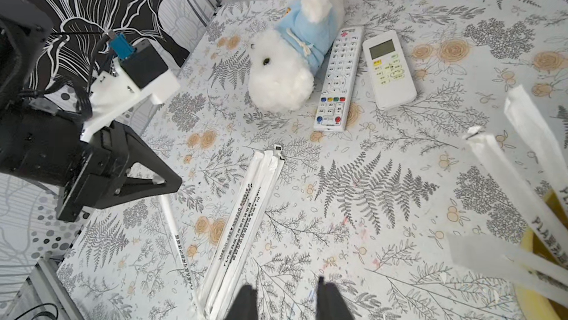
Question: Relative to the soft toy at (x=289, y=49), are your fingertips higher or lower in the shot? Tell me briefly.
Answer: In the shot, the fingertips appear lower than the soft toy at (x=289, y=49).

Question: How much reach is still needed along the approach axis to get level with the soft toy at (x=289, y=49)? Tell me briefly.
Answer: Around 396 millimeters forward.

